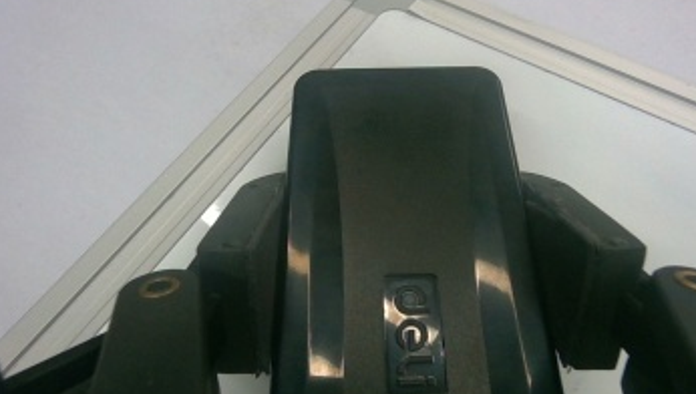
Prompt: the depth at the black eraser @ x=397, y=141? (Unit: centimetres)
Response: The depth is 8.8 centimetres.

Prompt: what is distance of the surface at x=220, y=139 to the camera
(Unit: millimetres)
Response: Roughly 145 millimetres from the viewpoint.

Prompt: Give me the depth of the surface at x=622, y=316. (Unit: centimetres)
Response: Depth: 6.8 centimetres.

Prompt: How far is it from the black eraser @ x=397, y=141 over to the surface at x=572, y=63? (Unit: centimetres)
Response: Looks like 9.0 centimetres.

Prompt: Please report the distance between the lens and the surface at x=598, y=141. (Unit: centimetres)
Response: 13.0 centimetres from the camera.

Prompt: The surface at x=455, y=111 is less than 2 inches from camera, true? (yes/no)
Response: No.

